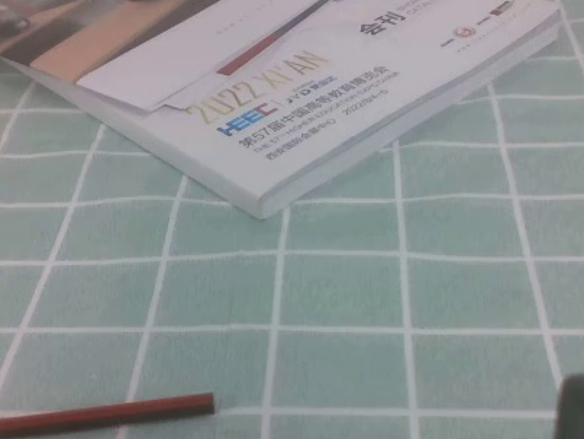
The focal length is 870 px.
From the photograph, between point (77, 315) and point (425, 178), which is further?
point (425, 178)

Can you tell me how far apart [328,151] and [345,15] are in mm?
137

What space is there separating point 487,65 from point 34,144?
0.230 m

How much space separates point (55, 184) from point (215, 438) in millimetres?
176

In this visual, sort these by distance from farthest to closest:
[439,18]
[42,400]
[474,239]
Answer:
[439,18]
[474,239]
[42,400]

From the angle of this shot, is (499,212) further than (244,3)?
No

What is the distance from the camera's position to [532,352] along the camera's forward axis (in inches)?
11.93

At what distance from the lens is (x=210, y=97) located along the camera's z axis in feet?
1.426

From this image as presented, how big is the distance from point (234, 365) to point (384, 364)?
2.09 inches

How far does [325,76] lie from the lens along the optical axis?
0.445m

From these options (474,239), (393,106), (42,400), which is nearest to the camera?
(42,400)

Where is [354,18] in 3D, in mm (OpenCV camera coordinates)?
(34, -111, 495)

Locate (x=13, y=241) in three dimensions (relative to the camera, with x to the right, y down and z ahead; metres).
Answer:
(-0.120, 0.009, 0.376)

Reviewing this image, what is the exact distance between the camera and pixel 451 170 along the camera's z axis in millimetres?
394

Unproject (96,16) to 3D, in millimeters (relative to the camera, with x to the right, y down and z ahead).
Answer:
(-112, -115, 508)

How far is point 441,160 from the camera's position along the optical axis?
1.317 ft

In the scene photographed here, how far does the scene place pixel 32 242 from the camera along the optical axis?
0.374 meters

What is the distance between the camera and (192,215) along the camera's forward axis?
381 mm

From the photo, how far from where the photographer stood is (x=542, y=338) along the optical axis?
309 mm

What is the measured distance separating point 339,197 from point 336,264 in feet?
0.149

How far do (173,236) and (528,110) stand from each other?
7.25 inches

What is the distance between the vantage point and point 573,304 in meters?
0.321
